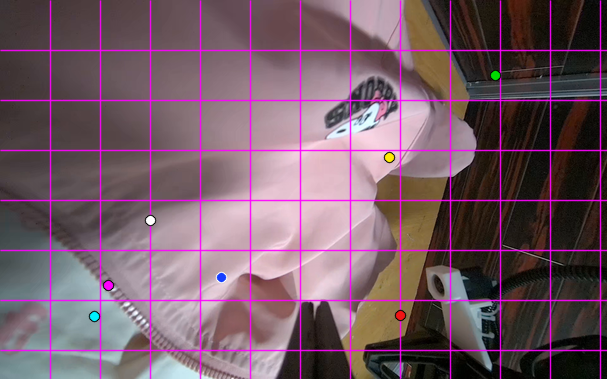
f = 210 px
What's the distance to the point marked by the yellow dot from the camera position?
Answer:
~193 millimetres
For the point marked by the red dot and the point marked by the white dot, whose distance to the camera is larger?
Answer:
the point marked by the red dot
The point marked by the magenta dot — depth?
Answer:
~84 millimetres
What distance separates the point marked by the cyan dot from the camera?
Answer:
~88 millimetres
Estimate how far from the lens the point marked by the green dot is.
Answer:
~500 millimetres
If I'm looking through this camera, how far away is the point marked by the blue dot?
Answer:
~118 millimetres
